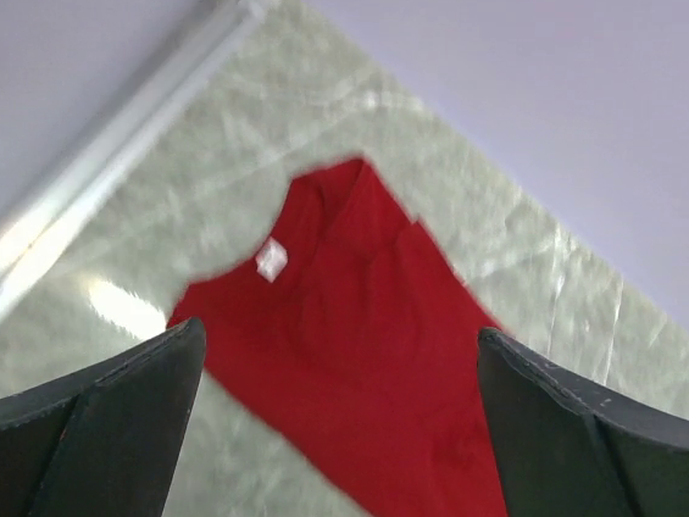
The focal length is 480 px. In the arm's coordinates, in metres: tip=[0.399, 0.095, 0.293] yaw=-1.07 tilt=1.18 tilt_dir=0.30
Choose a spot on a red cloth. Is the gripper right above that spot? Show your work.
Red cloth: pixel (350, 351)
Going straight down, the gripper lands at: (208, 374)
Gap right in the image ~ 0.123 m
Gap up in the image ~ 0.025 m
Image right, in the arm's axes = (cos(yaw), sin(yaw)) = (cos(-1.07), sin(-1.07)) = (0.480, -0.877)
Image up, in the arm's axes = (-sin(yaw), cos(yaw)) = (0.877, 0.480)
Move = gap right * image right + gap up * image up = 0.123 * (0.480, -0.877) + 0.025 * (0.877, 0.480) = (0.081, -0.096) m
New position = tip + move = (0.399, 0.095) + (0.081, -0.096) = (0.480, -0.001) m
Distance to move = sqrt(0.081**2 + (-0.096)**2) = 0.126 m
Lined up (within 0.02 m)? 0.126 >= 0.02, so no
